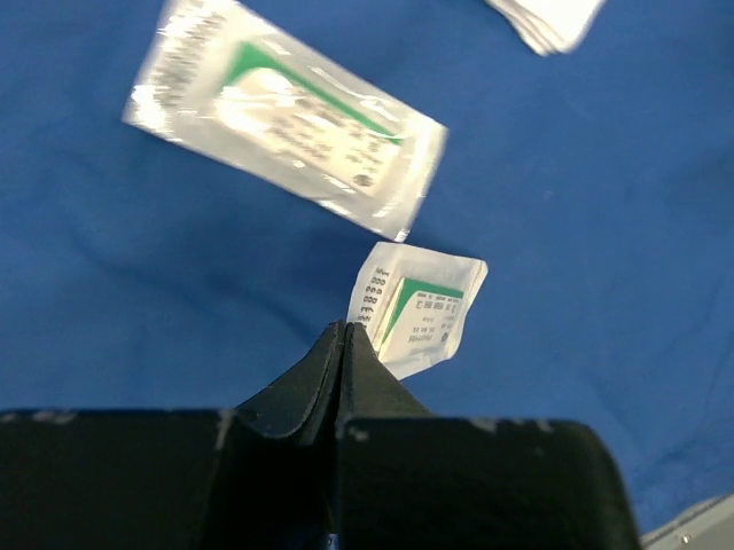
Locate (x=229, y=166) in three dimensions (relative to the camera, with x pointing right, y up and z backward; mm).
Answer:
(-59, 50, -197)

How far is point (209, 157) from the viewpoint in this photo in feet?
0.64

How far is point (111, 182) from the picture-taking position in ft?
0.61

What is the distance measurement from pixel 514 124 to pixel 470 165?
3.1cm

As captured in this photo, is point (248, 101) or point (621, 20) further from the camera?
point (621, 20)

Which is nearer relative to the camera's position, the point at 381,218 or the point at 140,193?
the point at 140,193

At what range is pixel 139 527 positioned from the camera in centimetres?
2.8

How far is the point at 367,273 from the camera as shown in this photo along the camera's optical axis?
15.3 centimetres

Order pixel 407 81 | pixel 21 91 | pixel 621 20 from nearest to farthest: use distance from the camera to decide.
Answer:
pixel 21 91 → pixel 407 81 → pixel 621 20

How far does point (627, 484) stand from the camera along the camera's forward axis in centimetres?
34.7

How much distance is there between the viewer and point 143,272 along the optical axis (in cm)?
20.0

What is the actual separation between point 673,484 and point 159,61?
0.46 m

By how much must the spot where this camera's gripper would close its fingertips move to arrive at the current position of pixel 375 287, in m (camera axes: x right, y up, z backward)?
(0.009, 0.015, -0.008)

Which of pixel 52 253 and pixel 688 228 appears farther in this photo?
pixel 688 228

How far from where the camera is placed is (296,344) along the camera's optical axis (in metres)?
0.23

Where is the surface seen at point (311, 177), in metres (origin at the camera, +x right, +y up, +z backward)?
(-0.024, 0.047, -0.205)

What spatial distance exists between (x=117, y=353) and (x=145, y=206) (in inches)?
2.76

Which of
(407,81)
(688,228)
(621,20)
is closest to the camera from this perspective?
(407,81)

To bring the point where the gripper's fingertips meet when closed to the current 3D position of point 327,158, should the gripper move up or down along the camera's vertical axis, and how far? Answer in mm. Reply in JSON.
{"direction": "up", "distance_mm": 72}

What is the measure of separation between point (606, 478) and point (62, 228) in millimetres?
213

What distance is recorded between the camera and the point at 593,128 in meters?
0.24

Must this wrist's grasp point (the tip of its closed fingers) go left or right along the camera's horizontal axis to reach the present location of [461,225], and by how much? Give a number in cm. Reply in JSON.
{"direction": "right", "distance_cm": 5.6}

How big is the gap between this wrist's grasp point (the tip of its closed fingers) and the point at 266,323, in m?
0.09

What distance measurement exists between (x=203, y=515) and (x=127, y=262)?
19.3 cm

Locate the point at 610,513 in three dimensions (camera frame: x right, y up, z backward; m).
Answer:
(0.016, -0.015, -0.029)

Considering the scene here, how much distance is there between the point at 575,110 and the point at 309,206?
15.2cm

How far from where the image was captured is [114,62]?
174 mm
